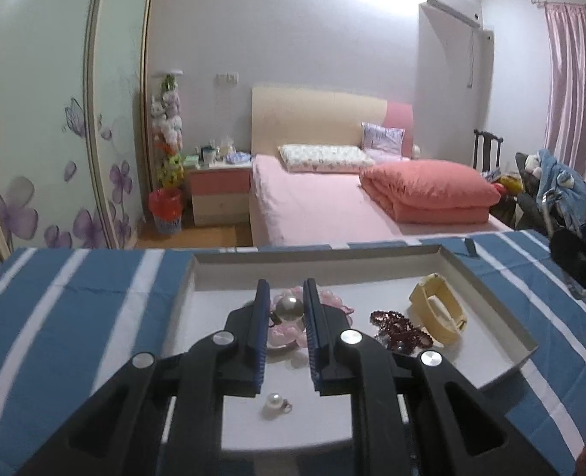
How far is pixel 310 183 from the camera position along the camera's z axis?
154.6 cm

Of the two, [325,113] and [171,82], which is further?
[325,113]

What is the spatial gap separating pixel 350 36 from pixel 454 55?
4.164 ft

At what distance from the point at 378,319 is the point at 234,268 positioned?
161 mm

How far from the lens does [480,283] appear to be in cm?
25.3

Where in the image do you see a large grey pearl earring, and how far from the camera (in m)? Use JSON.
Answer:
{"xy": [290, 308], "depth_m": 0.117}

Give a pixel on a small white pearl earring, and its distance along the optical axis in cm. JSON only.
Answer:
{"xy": [274, 401], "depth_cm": 16.1}

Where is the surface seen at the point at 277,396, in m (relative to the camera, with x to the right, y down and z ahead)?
(-0.011, 0.113, 0.164)

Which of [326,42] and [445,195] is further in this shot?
[326,42]

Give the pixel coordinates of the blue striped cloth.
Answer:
(56, 330)

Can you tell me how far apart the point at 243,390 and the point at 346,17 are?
8.225ft

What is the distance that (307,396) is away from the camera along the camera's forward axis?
0.574 ft

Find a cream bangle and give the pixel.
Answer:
(438,313)

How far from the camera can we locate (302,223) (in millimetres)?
1123

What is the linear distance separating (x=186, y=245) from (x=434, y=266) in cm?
164.1

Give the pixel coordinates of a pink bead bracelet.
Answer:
(331, 302)

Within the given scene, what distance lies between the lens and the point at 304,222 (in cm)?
112.3

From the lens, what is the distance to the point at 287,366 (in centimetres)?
20.0

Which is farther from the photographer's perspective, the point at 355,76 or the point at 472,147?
the point at 472,147

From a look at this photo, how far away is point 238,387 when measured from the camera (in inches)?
2.47

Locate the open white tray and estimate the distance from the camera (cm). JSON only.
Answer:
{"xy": [498, 321], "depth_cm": 21.6}

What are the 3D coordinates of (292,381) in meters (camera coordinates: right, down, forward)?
(0.000, 0.114, 0.187)

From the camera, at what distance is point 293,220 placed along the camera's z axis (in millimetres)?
1136
